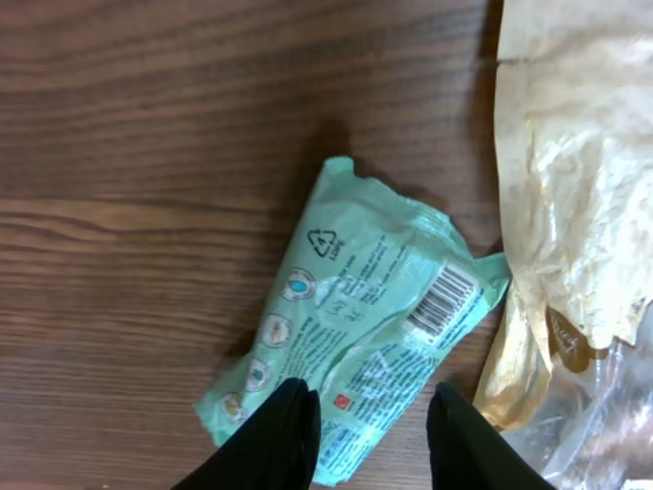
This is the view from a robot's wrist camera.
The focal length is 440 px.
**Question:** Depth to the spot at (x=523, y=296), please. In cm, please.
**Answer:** 14.5 centimeters

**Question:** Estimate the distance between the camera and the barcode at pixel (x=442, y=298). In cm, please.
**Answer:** 13.9 centimeters

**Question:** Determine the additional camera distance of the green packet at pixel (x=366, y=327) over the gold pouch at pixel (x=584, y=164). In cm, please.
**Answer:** 2.7 centimeters

